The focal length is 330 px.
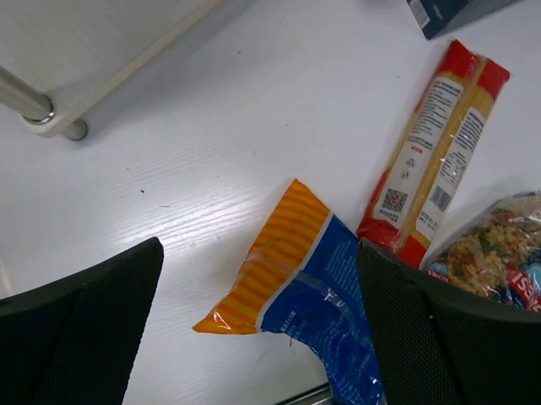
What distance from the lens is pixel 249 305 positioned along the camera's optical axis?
0.895 ft

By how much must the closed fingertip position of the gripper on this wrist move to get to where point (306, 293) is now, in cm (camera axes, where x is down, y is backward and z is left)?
(5.9, -13.8, -3.7)

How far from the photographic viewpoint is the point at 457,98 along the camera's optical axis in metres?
0.376

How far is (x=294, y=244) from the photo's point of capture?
0.325m

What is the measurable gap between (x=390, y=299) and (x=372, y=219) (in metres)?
0.274

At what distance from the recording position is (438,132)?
0.370 m

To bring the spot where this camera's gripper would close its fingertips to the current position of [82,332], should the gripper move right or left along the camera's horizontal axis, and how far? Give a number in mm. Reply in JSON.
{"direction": "left", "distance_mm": 43}

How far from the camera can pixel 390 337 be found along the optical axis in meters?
0.102

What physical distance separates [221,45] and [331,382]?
36.7cm

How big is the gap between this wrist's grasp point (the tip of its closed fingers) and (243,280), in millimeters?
152

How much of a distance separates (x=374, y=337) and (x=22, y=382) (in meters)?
0.102

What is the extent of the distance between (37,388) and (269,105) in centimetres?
35.3

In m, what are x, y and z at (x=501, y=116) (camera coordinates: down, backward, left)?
(-0.112, -0.409, -0.288)

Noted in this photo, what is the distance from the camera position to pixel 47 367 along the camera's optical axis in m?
0.073

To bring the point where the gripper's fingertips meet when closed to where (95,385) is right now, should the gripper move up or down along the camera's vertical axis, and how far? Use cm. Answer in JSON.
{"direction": "down", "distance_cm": 3.4}

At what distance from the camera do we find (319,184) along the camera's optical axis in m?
0.382

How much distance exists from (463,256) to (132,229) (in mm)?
355

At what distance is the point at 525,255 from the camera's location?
0.328m

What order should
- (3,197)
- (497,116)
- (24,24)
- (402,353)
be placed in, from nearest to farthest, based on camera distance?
(402,353), (24,24), (3,197), (497,116)

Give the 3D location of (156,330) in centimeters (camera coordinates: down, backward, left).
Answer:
(13.4, -35.4, 12.2)

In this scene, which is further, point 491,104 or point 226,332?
point 491,104

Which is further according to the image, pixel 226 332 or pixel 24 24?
pixel 24 24

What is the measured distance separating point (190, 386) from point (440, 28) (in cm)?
49.2

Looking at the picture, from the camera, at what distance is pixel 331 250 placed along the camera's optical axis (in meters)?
0.327

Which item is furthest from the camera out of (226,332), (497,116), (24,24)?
(497,116)

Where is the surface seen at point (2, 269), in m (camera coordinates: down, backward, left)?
(0.068, -0.346, 0.282)
